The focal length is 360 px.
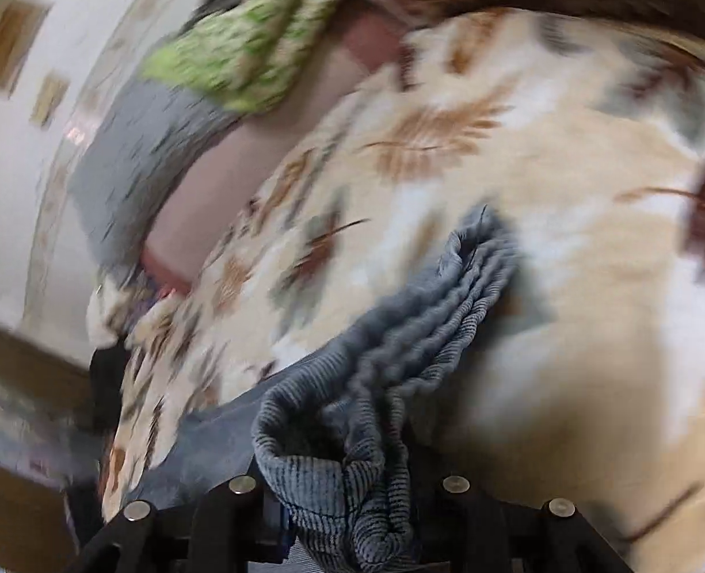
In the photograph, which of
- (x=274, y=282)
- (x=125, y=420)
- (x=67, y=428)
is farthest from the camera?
(x=67, y=428)

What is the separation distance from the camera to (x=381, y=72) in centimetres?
52.7

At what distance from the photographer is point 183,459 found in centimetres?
35.2

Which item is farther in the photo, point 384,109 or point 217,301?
point 217,301

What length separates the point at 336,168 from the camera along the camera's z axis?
0.43m

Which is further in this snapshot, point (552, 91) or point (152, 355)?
point (152, 355)

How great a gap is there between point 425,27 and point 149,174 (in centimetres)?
61.0

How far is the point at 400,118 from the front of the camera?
1.216 ft

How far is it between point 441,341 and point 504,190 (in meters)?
0.13

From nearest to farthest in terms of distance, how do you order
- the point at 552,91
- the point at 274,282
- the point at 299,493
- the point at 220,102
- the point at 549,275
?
the point at 299,493 < the point at 549,275 < the point at 552,91 < the point at 274,282 < the point at 220,102

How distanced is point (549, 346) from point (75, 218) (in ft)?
4.34

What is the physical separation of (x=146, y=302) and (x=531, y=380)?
969mm

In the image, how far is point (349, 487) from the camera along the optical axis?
2.98 inches

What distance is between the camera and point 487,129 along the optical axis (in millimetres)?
254

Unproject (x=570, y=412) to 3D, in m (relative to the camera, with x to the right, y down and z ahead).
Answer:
(0.091, 0.049, 0.119)

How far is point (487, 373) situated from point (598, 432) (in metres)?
0.06

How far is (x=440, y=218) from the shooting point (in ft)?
0.81

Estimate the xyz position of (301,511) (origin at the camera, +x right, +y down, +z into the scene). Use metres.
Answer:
(-0.012, 0.054, 0.071)

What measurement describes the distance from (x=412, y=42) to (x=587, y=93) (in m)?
0.42

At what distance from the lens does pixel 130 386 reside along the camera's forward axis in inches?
33.33

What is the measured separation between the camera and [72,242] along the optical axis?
0.97m

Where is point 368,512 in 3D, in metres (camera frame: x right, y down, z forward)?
(0.004, 0.055, 0.073)
